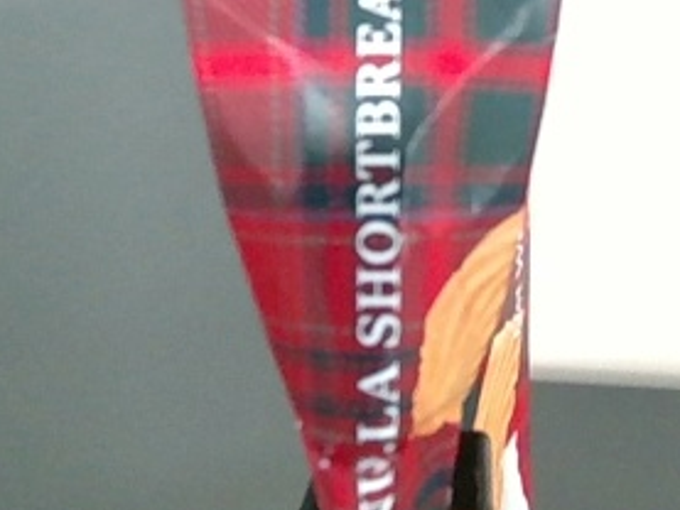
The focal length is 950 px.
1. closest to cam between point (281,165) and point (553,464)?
point (281,165)
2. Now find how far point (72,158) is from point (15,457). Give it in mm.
141
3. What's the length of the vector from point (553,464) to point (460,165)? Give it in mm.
416
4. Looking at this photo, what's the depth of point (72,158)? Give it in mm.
436
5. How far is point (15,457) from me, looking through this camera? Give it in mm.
466
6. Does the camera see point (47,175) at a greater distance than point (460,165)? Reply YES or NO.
YES
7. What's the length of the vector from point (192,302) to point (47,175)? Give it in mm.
85
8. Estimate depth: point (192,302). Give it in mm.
453
